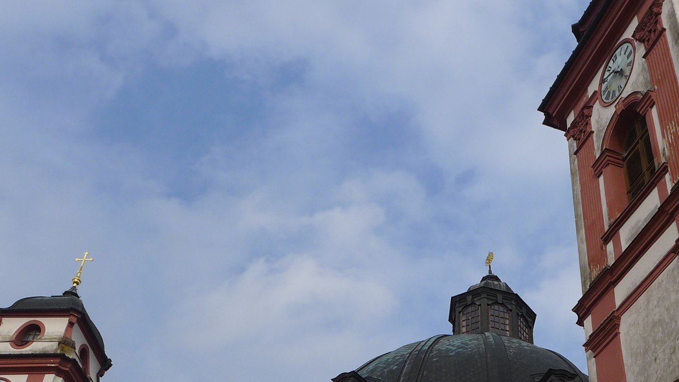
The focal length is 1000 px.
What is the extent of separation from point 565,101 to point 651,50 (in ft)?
10.8

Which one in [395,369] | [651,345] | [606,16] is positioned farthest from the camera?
[395,369]

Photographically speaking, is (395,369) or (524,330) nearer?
(395,369)

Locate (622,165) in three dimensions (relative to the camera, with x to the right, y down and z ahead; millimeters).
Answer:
(4959, -451, 17317)

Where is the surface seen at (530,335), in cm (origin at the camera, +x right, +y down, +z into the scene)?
(579, 437, 2980)

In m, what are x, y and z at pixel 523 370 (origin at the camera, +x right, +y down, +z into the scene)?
(4.21, 4.10, 22.43)

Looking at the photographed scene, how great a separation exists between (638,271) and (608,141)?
339 centimetres

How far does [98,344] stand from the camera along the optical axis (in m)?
29.0

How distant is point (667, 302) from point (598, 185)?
13.3ft

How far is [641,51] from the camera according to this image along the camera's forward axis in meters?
17.5

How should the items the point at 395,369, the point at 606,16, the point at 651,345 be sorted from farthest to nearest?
the point at 395,369 > the point at 606,16 > the point at 651,345

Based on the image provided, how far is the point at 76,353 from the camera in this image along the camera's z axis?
27.4 meters

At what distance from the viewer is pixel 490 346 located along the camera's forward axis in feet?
76.9

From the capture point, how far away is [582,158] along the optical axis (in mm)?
18544

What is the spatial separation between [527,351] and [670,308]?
10.4 meters

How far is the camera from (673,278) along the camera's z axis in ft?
45.1

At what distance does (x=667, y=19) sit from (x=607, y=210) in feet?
10.8

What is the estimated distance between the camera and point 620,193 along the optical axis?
1685 centimetres

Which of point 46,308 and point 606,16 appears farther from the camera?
point 46,308

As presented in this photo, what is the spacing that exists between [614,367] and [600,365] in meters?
0.47

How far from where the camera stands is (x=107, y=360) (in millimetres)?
29465

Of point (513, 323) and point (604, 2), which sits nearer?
point (604, 2)

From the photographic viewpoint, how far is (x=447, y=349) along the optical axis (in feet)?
76.9
